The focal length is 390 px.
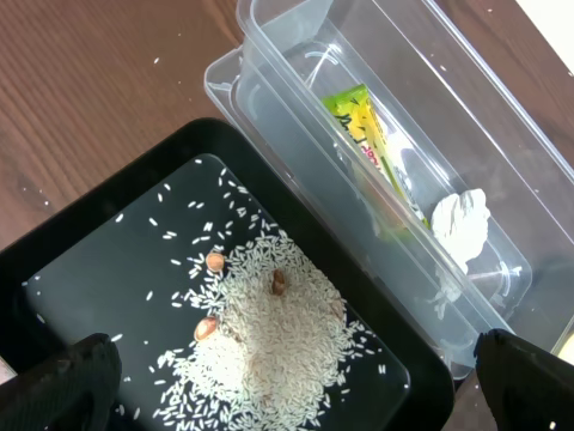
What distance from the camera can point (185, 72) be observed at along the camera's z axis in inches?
12.75

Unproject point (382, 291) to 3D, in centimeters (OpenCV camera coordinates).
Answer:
(7.3, 5.8, 29.5)

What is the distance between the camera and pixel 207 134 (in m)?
0.291

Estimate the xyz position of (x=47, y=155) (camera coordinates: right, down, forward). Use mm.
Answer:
(-169, -43, 276)

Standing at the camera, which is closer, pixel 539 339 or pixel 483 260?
pixel 539 339

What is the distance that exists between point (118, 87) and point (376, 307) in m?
0.262

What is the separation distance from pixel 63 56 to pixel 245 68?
141 mm

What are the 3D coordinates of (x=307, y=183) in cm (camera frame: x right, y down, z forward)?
(1.7, -2.5, 31.4)

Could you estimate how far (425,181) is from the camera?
365 millimetres

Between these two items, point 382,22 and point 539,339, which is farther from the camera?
point 382,22

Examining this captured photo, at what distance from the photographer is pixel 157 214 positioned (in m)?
0.286

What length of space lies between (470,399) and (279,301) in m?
0.188

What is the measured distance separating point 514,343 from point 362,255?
0.769 feet

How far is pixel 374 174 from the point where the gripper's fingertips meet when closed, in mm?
154

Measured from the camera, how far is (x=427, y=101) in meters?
0.340

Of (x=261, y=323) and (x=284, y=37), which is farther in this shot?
(x=284, y=37)

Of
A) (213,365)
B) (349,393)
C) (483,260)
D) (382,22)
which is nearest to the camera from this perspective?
(213,365)

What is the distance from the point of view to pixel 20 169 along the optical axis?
0.882 feet

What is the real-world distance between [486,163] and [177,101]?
10.49 inches

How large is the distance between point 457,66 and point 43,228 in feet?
1.021

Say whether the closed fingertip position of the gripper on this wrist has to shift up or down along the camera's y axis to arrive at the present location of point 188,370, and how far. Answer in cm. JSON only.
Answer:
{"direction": "down", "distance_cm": 7.1}

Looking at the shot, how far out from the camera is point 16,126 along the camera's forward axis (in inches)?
10.84

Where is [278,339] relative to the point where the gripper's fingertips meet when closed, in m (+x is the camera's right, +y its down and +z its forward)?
(-0.008, 0.057, 0.192)

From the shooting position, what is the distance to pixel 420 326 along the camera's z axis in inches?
12.53

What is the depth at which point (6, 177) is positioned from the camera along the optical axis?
26.5cm

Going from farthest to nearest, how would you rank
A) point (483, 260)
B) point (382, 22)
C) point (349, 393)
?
point (483, 260)
point (382, 22)
point (349, 393)

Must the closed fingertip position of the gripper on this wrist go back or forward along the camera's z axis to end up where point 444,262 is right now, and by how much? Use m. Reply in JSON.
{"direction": "forward", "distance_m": 0.135}
